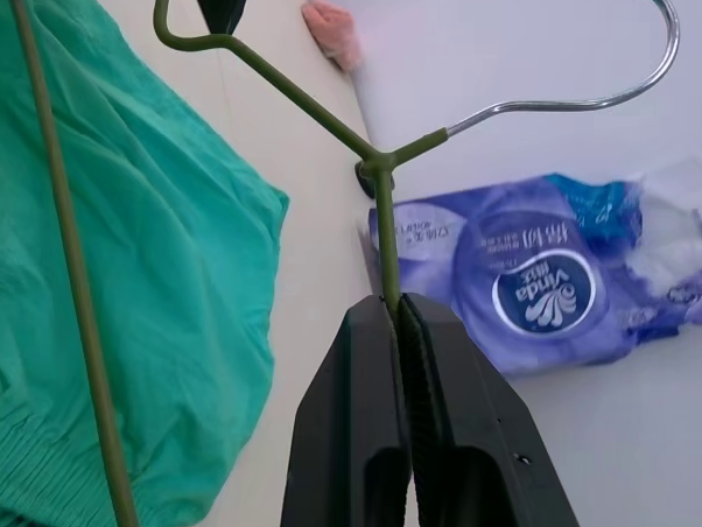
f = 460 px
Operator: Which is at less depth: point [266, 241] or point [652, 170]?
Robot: point [266, 241]
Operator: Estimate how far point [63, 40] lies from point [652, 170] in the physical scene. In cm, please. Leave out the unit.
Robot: 65.2
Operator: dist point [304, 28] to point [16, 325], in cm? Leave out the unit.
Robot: 68.8
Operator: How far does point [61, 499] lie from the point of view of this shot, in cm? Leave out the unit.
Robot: 17.1
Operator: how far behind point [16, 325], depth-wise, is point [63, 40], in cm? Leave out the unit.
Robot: 9.5
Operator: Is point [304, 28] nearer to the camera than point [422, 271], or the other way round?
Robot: point [422, 271]
